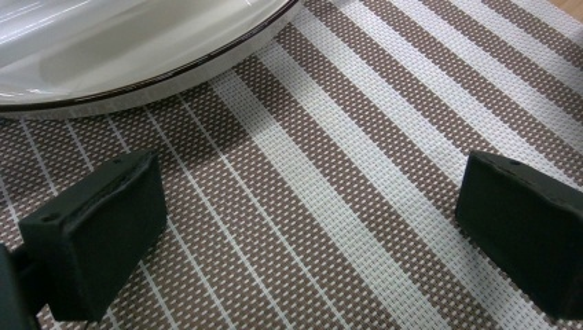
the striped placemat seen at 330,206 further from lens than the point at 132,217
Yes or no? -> Yes
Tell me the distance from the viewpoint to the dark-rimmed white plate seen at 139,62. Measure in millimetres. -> Around 117 mm.
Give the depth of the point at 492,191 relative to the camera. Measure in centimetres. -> Somewhere near 7.3 cm.
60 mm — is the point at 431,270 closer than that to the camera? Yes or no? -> No
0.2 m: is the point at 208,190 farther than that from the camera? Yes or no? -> No
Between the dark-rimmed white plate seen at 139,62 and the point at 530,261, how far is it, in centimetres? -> Close to 13.8 cm.
